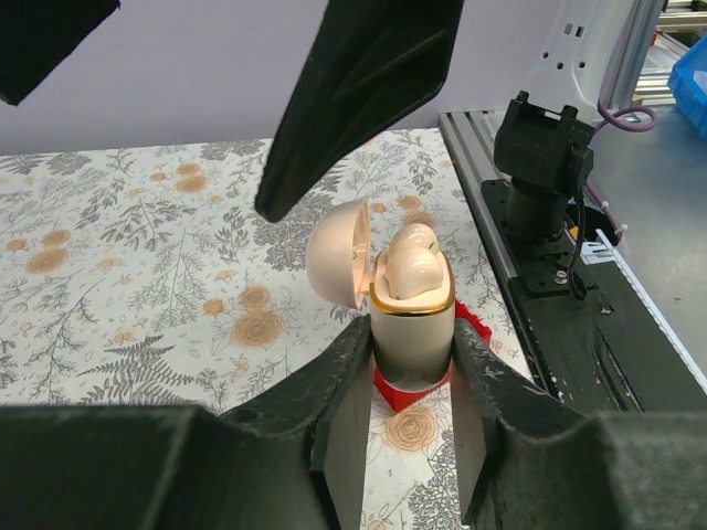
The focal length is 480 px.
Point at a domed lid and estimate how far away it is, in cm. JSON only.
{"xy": [338, 242], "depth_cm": 11.9}
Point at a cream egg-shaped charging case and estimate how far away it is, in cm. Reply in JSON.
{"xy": [407, 282], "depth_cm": 11.8}
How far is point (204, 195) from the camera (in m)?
0.592
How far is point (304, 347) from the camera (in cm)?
42.2
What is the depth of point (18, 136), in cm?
67.8
